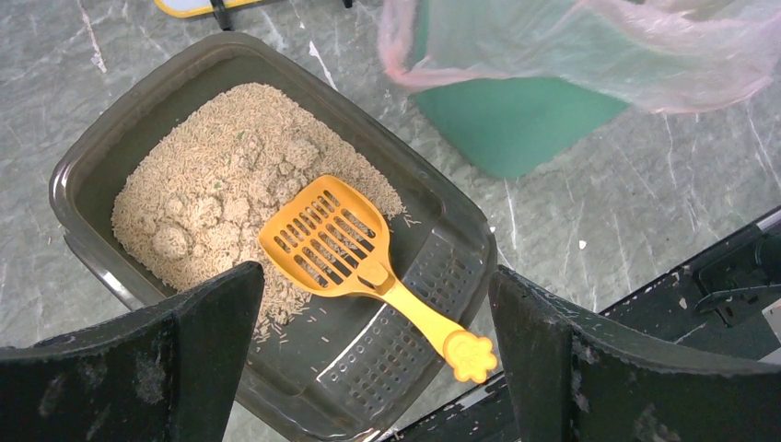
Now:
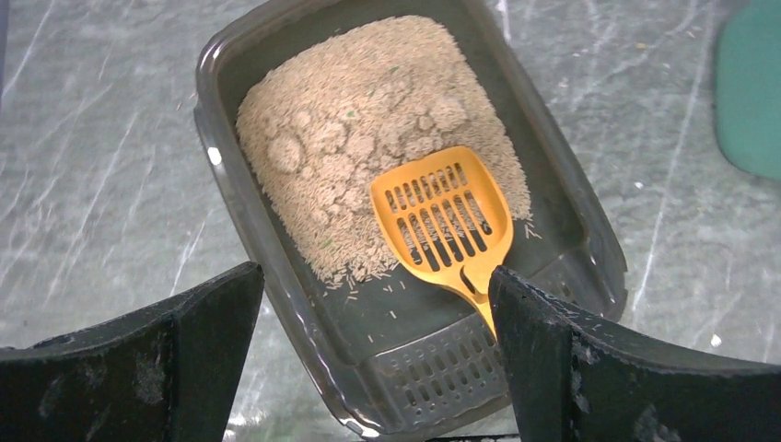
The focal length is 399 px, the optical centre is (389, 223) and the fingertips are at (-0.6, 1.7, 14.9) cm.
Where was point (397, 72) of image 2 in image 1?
[244, 136]
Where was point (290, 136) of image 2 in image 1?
[170, 225]
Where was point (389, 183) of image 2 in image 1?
[274, 230]
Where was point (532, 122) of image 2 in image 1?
[365, 135]
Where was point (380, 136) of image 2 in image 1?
[251, 194]
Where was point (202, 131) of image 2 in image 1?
[80, 254]
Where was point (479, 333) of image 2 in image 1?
[394, 319]
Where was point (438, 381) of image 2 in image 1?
[376, 373]
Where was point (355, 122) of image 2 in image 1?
[224, 190]
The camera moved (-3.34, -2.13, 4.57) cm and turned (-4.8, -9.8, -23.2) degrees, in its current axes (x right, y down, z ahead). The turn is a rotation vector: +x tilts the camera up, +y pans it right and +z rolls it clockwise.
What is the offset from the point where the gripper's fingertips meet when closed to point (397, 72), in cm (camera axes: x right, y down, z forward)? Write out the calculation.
Match in image 1: (244, 136)
Lens distortion: small
Without the rotation = (244, 136) rotated by (4.8, 9.8, 23.2) degrees = (364, 69)
Parallax in x = 364 - 397 = -33 px
Pixels from centre = 364 - 389 = -25 px
Depth = (focal length * move right - pixels from centre * move ahead) / parallax = (399 * (-3.34) - (-25) * 4.57) / (-33) = (-1332.66 - (-114.25)) / (-33) = -1218.41 / (-33) = 36.9 cm
Right of the camera = (x - centre x) * depth / focal length = (397 - 389) * 36.9 / 399 = 0.7 cm
Down from the camera = (y - centre y) * depth / focal length = (72 - 223) * 36.9 / 399 = -14.0 cm
From the fingertips = (right, down, depth) - fingertips = (0.7, -14.0, 36.9) - (-0.6, 1.7, 14.9) = (1.3, -15.7, 22.0) cm
Between the fingers? no
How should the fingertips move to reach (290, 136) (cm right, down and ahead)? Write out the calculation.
Match in image 1: (170, 225)
Lens distortion: small, but the parallax is too slight for a reliable depth
Depth ≈ 35.7 cm
Right of the camera = (x - centre x) * depth / focal length = (290 - 389) * 35.7 / 399 = -8.9 cm
Down from the camera = (y - centre y) * depth / focal length = (136 - 223) * 35.7 / 399 = -7.8 cm
From the fingertips = (right, down, depth) - fingertips = (-8.9, -7.8, 35.7) - (-0.6, 1.7, 14.9) = (-8.3, -9.5, 20.8) cm
Between the fingers? no
